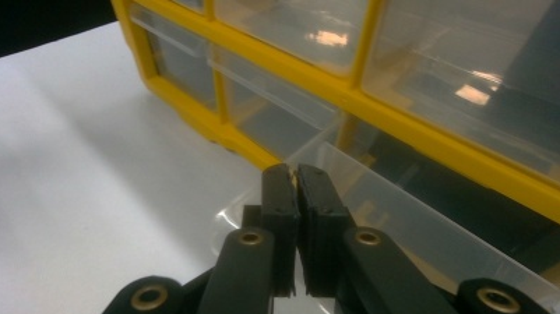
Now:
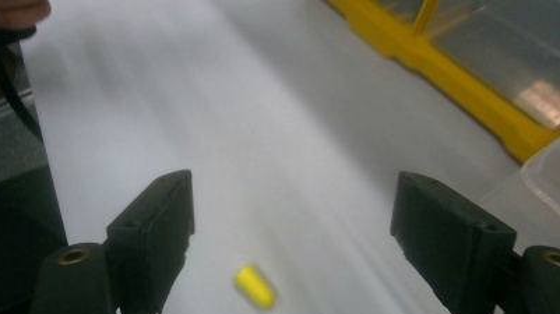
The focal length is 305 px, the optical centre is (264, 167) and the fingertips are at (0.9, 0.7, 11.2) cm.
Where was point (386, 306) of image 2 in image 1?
out of view
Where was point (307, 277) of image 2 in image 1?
out of view
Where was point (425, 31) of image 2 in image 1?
[230, 120]
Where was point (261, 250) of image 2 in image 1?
out of view
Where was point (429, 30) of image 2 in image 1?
[232, 119]
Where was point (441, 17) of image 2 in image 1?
[241, 108]
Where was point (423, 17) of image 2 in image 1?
[223, 111]
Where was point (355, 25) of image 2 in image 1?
[186, 119]
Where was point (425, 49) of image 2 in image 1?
[232, 134]
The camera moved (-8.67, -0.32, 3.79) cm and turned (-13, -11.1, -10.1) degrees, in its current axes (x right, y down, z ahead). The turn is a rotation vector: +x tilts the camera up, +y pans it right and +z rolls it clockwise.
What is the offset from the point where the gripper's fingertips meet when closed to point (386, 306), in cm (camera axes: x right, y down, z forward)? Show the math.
Same point in image 1: out of view, so can't triangulate
Depth by eye ≈ 16.8 cm
Right of the camera = (x − centre x) × depth ÷ focal length = (386 − 264) × 16.8 ÷ 305 = 6.7 cm
Down from the camera = (y − centre y) × depth ÷ focal length = (306 − 167) × 16.8 ÷ 305 = 7.7 cm
From the fingertips = (right, down, depth) − fingertips = (6.7, 7.7, 16.8) − (0.9, 0.7, 11.2) = (5.8, 7.0, 5.6) cm
Between the fingers? no
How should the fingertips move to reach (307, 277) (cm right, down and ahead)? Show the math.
Same point in image 1: out of view, so can't triangulate
Depth by eye ≈ 17.7 cm
Right of the camera = (x − centre x) × depth ÷ focal length = (307 − 264) × 17.7 ÷ 305 = 2.5 cm
Down from the camera = (y − centre y) × depth ÷ focal length = (277 − 167) × 17.7 ÷ 305 = 6.4 cm
From the fingertips = (right, down, depth) − fingertips = (2.5, 6.4, 17.7) − (0.9, 0.7, 11.2) = (1.6, 5.7, 6.5) cm
Between the fingers? no
